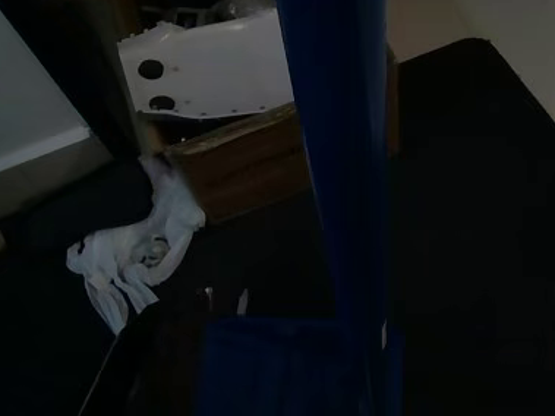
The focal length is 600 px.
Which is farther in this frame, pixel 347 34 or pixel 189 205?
pixel 189 205

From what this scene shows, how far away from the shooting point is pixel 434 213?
0.715m

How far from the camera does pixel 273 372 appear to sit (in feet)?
2.146

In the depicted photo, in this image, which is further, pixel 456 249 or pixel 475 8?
pixel 475 8

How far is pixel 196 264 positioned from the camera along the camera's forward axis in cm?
73.8

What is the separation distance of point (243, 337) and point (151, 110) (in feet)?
0.875

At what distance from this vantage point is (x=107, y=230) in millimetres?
765

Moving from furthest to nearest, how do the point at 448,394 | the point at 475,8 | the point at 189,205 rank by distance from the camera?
the point at 475,8, the point at 189,205, the point at 448,394

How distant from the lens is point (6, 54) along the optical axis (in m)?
0.667

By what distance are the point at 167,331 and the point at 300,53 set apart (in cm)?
4.7

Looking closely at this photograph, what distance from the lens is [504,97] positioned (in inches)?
31.08

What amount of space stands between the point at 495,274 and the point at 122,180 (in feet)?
1.551

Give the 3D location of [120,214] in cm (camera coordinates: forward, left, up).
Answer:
(76.6, 19.5, -0.8)

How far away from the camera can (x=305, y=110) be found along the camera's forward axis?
0.101m

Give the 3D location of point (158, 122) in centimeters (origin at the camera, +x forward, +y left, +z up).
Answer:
(65.6, 12.7, 9.2)

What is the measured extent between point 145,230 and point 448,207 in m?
0.372

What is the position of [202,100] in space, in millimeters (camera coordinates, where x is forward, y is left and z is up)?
(668, 83, 118)

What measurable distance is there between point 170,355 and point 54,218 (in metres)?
0.748

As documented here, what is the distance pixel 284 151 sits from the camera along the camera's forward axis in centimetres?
68.4

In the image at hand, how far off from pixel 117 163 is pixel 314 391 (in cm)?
39.4

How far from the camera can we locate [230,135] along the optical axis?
62.9cm

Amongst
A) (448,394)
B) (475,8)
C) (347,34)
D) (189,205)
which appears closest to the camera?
(347,34)
